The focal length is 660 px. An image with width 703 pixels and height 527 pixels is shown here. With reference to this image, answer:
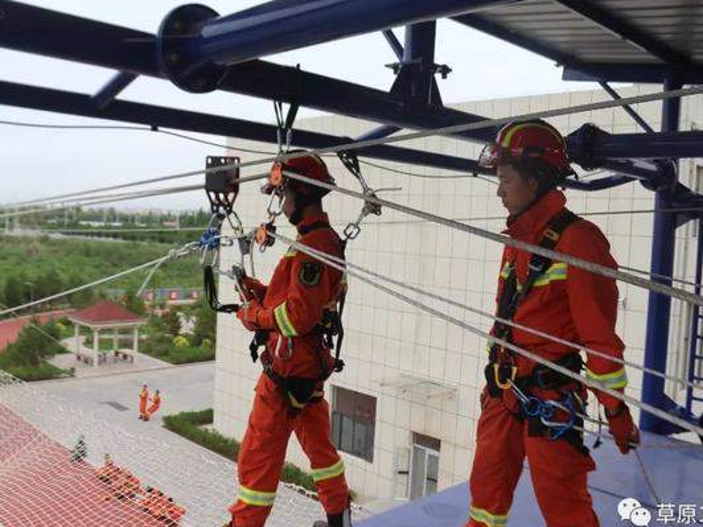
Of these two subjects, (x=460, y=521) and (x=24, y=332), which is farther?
(x=24, y=332)

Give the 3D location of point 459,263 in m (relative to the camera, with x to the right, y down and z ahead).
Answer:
(1.77, 0.00, 10.85)

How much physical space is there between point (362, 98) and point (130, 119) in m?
0.82

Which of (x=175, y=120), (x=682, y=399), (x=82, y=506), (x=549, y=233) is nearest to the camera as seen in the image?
(x=549, y=233)

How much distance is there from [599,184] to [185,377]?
22.8 metres

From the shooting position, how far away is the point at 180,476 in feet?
28.0

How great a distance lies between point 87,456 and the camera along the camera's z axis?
9079mm

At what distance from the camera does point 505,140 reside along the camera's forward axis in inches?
84.3

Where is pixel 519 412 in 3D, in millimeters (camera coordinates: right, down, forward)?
(532, 472, 2079)

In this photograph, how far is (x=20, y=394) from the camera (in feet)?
35.2

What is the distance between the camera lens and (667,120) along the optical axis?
4235mm

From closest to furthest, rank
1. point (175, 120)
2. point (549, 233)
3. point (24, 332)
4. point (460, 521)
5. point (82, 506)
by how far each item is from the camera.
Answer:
point (549, 233)
point (175, 120)
point (460, 521)
point (82, 506)
point (24, 332)

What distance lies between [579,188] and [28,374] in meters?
23.8

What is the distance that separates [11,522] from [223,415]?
9.92 m

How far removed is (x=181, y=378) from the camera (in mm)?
24970

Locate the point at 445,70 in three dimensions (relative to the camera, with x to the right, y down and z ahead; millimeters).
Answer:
(380, -777, 2657)

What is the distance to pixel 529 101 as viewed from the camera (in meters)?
9.99

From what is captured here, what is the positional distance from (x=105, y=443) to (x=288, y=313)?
23.5 ft

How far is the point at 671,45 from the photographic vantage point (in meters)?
3.69

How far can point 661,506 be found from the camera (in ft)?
10.5

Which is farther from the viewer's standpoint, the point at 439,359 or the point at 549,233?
the point at 439,359

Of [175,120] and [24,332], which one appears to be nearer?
[175,120]

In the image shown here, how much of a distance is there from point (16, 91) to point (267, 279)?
39.9 feet
